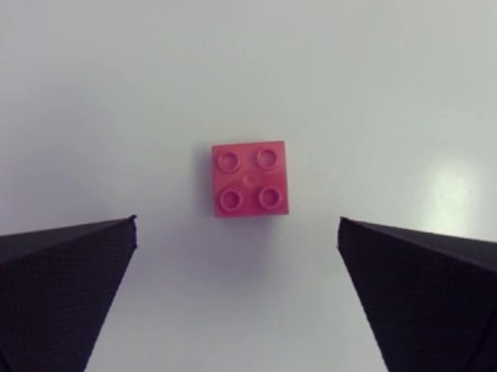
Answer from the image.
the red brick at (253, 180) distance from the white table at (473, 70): 14.4 cm
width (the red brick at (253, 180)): 3.1 cm
